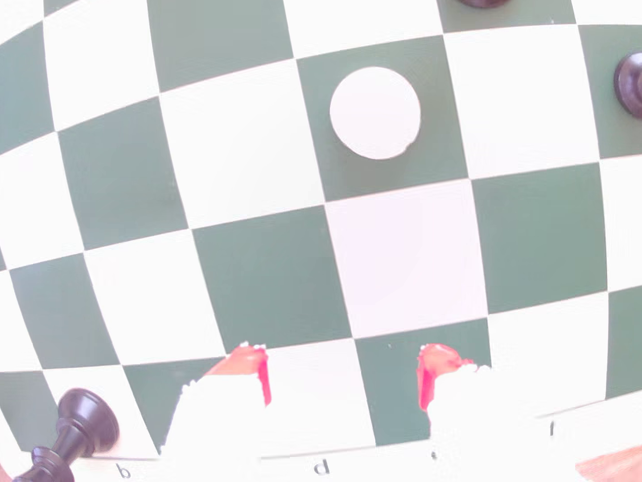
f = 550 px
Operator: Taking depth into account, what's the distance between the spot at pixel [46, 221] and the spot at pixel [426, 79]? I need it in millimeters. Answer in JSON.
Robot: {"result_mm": 116}
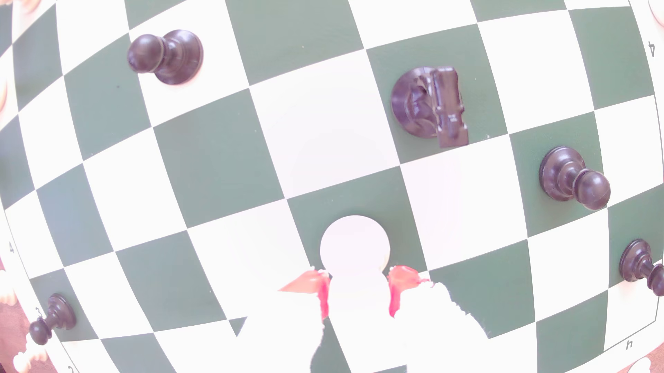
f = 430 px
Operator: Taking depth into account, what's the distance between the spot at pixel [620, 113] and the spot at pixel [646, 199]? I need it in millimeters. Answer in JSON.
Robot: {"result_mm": 38}
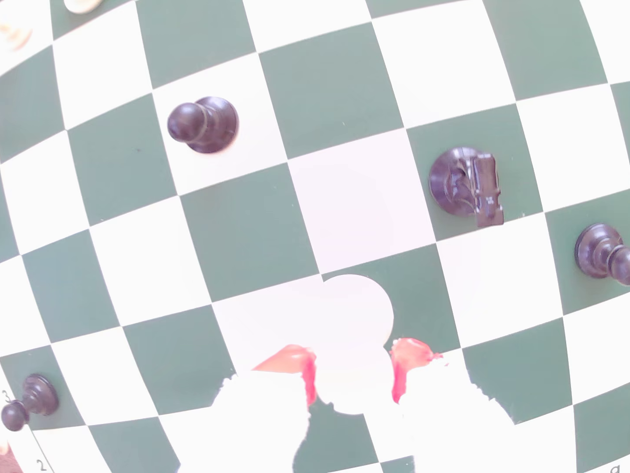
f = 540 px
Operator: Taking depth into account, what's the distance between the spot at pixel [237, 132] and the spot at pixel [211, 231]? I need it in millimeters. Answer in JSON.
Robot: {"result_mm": 32}
